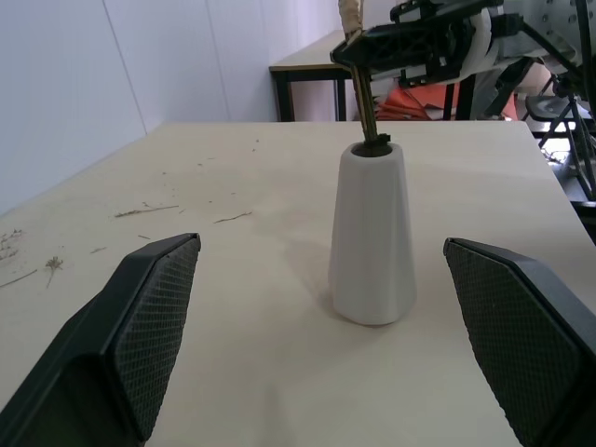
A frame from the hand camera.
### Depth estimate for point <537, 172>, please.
About 0.483 m.

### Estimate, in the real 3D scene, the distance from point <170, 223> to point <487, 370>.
About 0.439 m.

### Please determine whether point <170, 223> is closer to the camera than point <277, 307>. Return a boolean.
False

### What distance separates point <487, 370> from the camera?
About 0.082 m.

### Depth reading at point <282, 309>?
About 0.313 m.

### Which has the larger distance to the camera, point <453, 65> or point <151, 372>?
Point <453, 65>.

